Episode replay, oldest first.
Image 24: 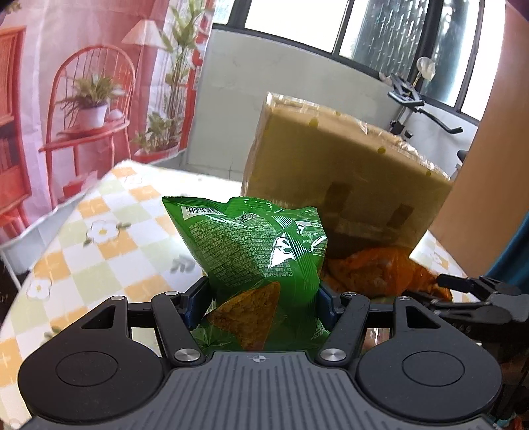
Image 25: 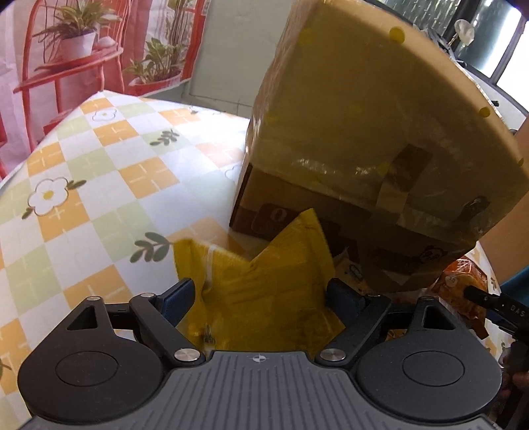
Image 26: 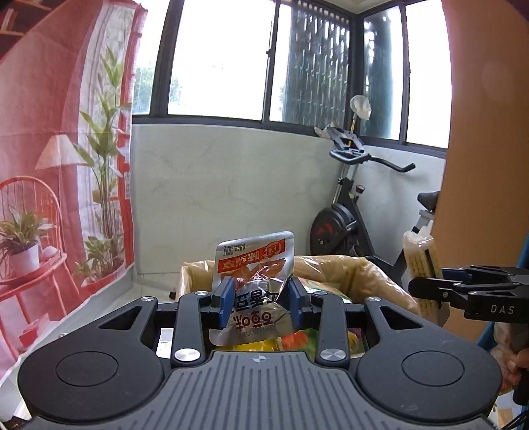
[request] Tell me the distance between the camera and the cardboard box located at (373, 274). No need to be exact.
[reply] 0.35 m
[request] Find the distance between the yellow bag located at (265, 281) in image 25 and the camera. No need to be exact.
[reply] 0.13 m
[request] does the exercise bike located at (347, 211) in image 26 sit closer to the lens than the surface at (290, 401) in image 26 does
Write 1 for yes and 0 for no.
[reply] 0
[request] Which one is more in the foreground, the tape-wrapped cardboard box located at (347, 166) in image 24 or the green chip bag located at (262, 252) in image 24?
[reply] the green chip bag
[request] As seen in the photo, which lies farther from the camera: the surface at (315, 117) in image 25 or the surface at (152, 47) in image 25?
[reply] the surface at (152, 47) in image 25
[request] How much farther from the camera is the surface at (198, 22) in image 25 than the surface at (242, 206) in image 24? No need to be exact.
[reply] 0.73 m
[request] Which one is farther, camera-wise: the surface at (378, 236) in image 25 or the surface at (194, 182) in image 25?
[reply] the surface at (194, 182) in image 25
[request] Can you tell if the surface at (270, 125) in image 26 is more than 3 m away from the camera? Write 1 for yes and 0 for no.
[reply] 0
